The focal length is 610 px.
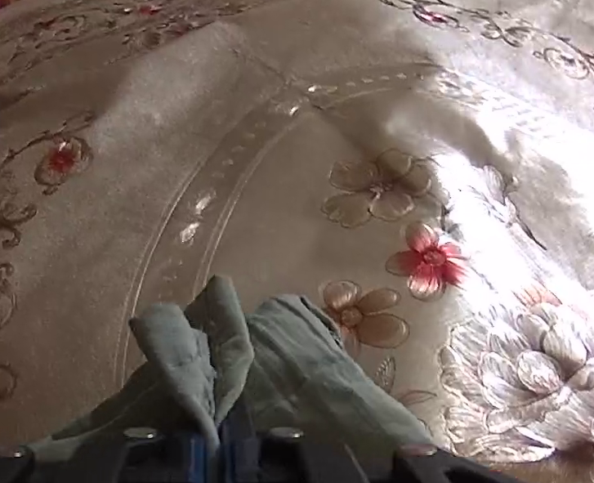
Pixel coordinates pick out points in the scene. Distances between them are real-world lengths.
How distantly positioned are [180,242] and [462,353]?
137mm

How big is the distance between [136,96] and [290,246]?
153 mm

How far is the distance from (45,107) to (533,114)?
1.006 feet

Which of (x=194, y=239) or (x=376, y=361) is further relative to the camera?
(x=194, y=239)

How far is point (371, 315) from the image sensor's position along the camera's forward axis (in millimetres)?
239

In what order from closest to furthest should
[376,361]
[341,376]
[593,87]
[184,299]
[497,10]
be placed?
[341,376]
[376,361]
[184,299]
[593,87]
[497,10]

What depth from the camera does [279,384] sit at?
0.562 ft

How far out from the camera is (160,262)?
10.65 inches

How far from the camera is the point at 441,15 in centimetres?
41.8

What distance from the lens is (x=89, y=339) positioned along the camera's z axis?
0.790 ft

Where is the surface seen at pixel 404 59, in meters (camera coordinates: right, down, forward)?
(0.070, -0.114, 0.369)

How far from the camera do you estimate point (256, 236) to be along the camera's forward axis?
0.909 ft

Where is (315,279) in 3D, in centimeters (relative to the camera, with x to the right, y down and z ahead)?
(0.8, 1.6, 25.6)

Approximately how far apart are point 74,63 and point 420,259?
0.32 m

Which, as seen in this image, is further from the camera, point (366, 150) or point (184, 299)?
point (366, 150)

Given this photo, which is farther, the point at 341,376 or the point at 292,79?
the point at 292,79

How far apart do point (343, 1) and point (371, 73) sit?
9.7 cm

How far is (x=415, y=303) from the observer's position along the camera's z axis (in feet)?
0.79

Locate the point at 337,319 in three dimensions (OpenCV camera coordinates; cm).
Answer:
(1.6, 3.1, 24.0)

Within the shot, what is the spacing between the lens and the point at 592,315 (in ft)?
0.81

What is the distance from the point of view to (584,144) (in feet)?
1.08

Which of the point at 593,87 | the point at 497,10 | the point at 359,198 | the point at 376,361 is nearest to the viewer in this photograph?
the point at 376,361

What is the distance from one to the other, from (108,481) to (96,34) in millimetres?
476
